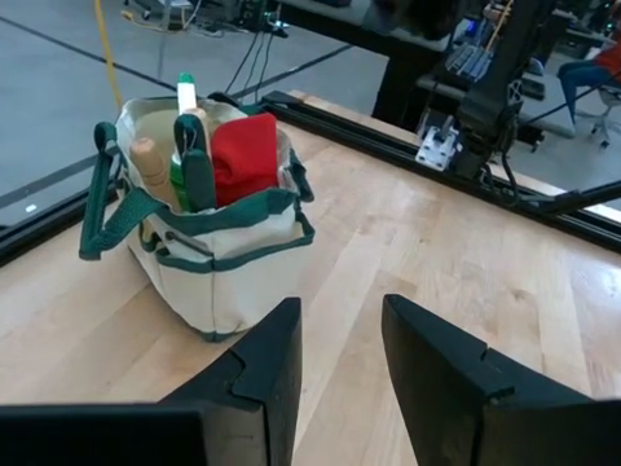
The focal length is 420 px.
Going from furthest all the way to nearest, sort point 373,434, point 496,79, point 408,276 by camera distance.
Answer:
point 496,79 > point 408,276 > point 373,434

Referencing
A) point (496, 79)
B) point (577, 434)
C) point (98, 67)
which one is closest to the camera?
point (577, 434)

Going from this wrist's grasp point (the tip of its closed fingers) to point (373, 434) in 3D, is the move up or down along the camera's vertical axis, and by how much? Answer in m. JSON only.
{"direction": "down", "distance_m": 0.135}

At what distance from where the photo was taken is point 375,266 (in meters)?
0.489

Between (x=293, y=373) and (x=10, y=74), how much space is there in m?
3.289

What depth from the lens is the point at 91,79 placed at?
277.7cm

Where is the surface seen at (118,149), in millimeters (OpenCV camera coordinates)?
(-128, -56, 276)

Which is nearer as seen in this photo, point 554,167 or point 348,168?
point 348,168

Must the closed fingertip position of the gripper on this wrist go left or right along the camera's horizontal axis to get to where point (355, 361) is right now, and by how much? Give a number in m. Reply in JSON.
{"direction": "right", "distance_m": 0.032}

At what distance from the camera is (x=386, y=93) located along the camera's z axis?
1028 mm

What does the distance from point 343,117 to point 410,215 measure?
0.287m

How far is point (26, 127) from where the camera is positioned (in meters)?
2.133

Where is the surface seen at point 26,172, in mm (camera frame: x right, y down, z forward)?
(-1281, -271, 1844)

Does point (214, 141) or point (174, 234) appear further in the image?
point (214, 141)

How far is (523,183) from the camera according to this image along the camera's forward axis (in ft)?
2.475

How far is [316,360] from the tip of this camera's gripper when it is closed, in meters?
0.271

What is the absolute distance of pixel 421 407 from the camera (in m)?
0.081

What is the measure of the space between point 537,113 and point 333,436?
1061 mm

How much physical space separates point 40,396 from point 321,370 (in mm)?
211

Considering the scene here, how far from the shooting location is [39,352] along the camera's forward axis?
31.0cm

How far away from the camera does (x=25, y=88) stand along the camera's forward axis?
8.079 feet

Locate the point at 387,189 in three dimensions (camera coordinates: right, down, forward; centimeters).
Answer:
(11.7, -6.6, 64.4)

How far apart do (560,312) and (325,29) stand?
81.8cm

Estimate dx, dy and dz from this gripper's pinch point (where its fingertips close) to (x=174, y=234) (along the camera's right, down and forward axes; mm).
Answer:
(-96, -19, 161)

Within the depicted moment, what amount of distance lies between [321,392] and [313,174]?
36.2 cm

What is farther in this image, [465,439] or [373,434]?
[373,434]

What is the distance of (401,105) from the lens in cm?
102.3
